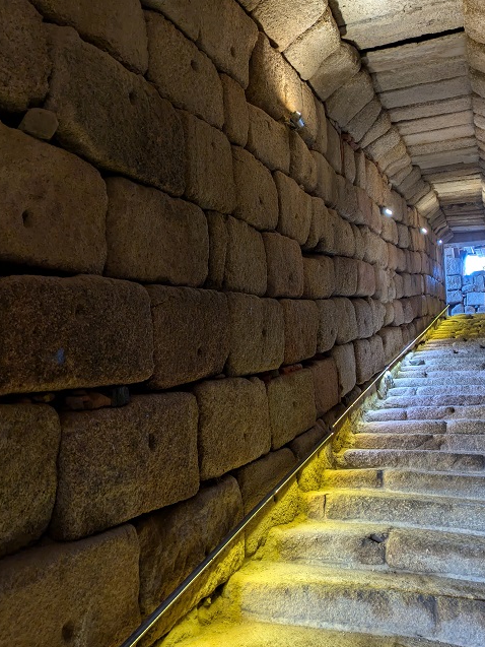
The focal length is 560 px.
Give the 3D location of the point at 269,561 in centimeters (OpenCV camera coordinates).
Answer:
(15, 132, 311)

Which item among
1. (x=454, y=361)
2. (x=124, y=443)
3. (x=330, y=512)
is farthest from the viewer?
(x=454, y=361)

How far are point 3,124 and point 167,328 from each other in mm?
997

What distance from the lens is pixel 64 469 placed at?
185cm

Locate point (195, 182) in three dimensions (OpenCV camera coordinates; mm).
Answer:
(-225, -676, 2707)

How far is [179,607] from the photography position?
96.9 inches

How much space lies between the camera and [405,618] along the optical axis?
96.2 inches

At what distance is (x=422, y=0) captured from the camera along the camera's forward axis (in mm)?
3796

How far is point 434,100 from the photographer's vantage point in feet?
17.6

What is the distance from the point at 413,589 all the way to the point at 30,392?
76.2 inches

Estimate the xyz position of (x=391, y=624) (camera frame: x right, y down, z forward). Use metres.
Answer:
(0.65, 1.32, 2.44)

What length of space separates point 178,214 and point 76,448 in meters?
1.15

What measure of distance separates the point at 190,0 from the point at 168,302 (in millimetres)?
1527

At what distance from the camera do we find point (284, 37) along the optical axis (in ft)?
12.2

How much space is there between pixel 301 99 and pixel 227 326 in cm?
220

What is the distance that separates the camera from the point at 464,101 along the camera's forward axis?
5421 millimetres

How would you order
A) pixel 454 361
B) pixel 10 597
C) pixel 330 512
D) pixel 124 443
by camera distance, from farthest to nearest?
pixel 454 361
pixel 330 512
pixel 124 443
pixel 10 597

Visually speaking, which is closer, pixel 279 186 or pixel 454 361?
pixel 279 186

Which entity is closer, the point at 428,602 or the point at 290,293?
the point at 428,602

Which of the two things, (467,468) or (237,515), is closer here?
(237,515)

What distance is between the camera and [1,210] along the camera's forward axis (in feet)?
5.52

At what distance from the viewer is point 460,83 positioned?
5027mm

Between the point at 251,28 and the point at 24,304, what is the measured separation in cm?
250
